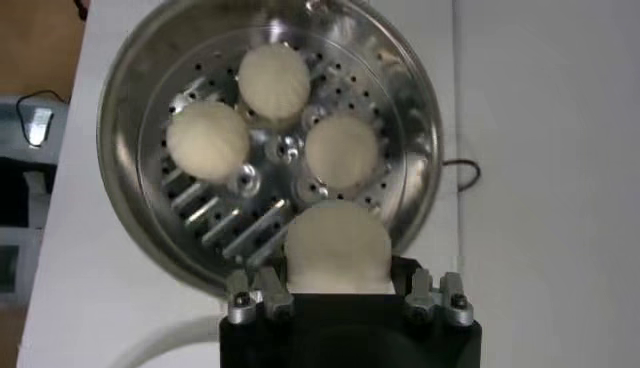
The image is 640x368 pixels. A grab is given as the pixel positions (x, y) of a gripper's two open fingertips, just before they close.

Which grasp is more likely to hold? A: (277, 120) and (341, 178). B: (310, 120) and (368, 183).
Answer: B

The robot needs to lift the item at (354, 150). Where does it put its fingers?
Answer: [[308, 121], [370, 182]]

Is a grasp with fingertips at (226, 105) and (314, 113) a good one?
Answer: No

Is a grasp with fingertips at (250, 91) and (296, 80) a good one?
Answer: No

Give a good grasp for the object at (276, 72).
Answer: [[229, 80], [315, 92]]

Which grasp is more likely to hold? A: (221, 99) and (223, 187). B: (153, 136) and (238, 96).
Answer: A

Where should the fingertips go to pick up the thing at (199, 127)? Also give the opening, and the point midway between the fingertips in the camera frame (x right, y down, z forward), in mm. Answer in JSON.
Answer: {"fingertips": [[167, 163], [252, 123]], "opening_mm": 90, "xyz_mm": [-111, -44, 326]}

